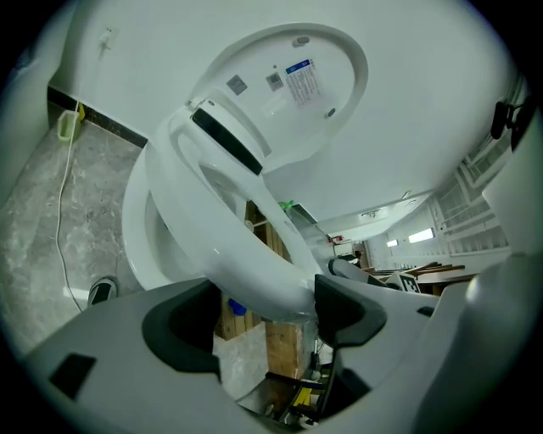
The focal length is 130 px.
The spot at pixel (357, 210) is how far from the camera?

68.0 inches

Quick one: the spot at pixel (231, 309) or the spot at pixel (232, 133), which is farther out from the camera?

the spot at pixel (231, 309)

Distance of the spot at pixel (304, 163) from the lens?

31.3 inches

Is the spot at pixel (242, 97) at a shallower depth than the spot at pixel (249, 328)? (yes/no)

yes

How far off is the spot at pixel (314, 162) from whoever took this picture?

31.1 inches

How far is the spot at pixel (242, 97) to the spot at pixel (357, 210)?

79.2 inches

